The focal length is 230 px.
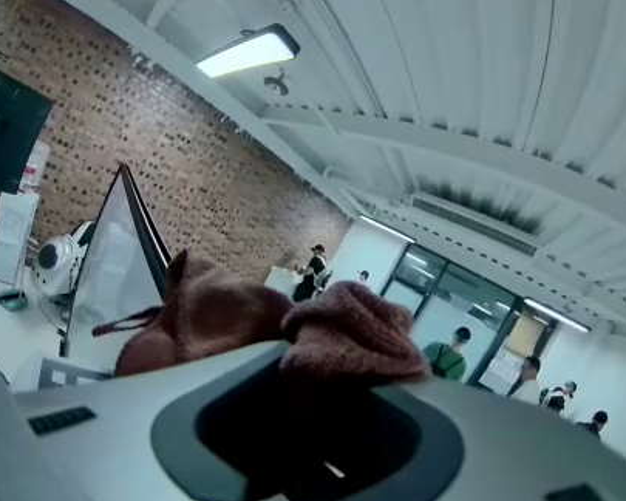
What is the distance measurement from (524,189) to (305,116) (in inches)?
83.90

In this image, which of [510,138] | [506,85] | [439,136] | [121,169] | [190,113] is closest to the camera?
[121,169]

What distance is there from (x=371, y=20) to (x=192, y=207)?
2.583m

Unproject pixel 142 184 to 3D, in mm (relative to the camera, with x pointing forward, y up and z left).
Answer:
(2068, 665, 1795)

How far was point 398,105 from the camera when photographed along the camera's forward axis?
1461 millimetres

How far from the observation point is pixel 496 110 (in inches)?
38.34

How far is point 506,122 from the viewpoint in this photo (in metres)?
1.008

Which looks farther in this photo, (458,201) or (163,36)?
(458,201)

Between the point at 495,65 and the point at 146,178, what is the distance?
9.646 ft

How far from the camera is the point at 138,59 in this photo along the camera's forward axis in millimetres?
1417

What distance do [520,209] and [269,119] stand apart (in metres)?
2.837

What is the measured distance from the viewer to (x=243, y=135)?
2608 mm

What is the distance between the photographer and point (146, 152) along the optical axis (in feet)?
6.342

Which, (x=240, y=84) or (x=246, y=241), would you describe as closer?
(x=240, y=84)

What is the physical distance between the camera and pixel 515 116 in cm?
92.1

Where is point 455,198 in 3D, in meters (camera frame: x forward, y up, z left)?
(2.392, 0.569, -1.630)

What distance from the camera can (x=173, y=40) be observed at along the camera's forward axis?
1.526 meters

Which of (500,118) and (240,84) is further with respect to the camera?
(240,84)

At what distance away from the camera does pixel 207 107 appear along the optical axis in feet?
7.002

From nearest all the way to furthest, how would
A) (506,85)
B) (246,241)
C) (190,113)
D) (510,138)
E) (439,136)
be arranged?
(506,85), (510,138), (439,136), (190,113), (246,241)

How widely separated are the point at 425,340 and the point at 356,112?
4.318 meters

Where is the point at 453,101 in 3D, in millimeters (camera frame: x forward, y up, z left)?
(1114, 878, -853)

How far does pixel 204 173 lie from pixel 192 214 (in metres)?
0.519
